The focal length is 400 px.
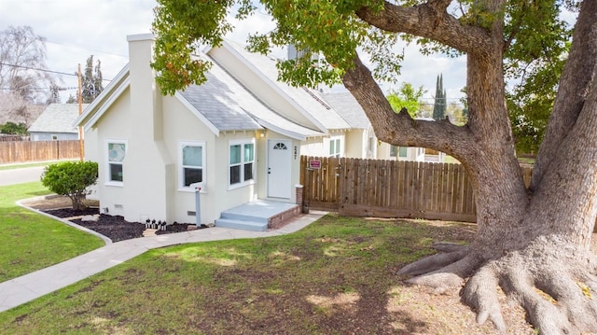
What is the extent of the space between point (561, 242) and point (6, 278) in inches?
389

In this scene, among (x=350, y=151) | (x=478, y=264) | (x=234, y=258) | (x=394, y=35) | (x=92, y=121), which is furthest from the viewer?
(x=350, y=151)

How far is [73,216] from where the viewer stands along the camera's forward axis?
13.6 m

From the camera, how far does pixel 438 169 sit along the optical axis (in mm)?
13086

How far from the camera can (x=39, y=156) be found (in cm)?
3366

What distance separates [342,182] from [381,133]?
7.30 m

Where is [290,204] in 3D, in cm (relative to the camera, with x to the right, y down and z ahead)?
(-28, 133, 1412)

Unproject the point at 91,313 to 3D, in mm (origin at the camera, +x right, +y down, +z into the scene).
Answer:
(-3206, 2258, 6164)

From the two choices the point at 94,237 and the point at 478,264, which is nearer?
the point at 478,264

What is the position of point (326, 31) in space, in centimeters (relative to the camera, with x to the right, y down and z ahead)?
(41, -204, 596)

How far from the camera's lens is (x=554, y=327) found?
205 inches

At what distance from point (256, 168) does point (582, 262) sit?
1045cm

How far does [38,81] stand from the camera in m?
52.2

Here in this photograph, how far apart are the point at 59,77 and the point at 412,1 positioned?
59.0 meters

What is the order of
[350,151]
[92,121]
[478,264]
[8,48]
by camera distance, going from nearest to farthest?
[478,264]
[92,121]
[350,151]
[8,48]

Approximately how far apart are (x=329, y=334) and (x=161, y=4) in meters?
7.39

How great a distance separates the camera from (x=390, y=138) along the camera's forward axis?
6797 millimetres

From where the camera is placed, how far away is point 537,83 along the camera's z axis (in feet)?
33.8

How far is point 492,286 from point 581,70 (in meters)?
3.85

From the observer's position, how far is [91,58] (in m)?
62.5

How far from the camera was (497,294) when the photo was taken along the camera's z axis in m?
5.98

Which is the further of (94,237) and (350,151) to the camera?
(350,151)

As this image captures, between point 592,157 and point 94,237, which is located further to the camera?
point 94,237
